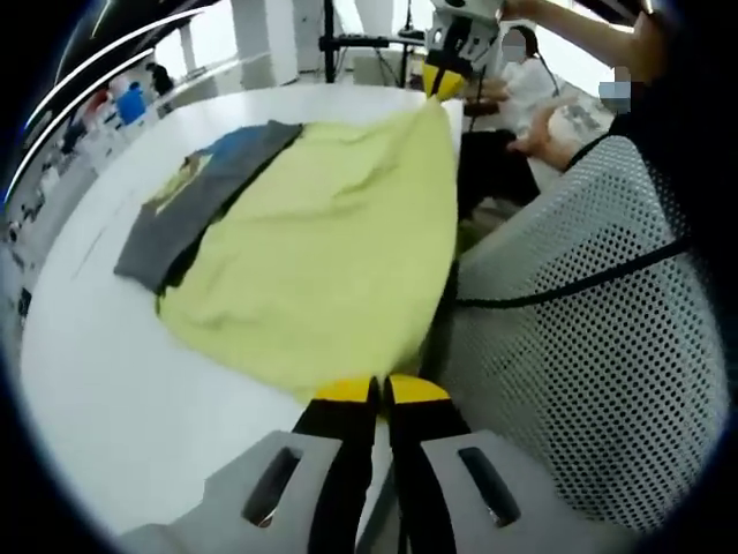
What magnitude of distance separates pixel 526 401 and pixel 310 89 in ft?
2.32

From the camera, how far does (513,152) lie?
727 millimetres

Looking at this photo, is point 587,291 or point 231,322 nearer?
point 587,291

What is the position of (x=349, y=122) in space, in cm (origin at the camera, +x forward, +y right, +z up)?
(33.9, -4.7, 23.7)

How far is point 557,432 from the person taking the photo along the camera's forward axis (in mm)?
69

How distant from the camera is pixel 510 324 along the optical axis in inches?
4.92

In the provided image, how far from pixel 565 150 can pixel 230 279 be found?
2.996ft

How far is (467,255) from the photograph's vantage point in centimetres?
19.3

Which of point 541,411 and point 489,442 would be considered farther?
point 541,411

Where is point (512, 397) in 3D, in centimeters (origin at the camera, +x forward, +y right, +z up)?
(10.4, 7.1, -6.7)

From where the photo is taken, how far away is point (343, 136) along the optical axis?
31.0 cm

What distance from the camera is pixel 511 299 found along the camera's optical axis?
12.7 cm

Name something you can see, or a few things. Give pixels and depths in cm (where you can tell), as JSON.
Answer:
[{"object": "yellow cloth", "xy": [323, 248], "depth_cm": 19.9}, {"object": "white table", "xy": [92, 381]}]

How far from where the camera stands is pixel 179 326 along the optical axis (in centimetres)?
15.1

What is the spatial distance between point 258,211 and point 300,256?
8.0cm

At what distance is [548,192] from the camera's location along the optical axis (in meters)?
0.12

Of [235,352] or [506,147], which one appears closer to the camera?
[235,352]

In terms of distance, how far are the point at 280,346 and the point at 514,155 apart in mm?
934
